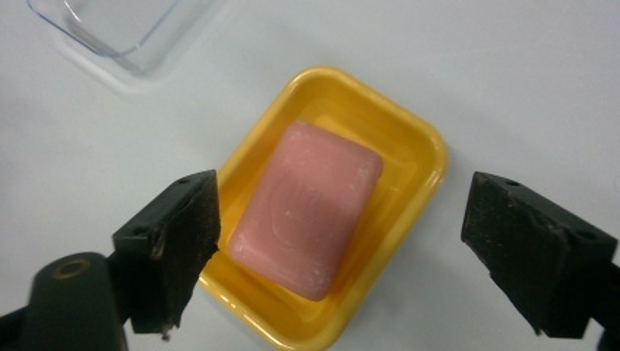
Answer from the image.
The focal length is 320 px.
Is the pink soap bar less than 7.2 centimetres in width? yes
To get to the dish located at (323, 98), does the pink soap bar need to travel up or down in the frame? up
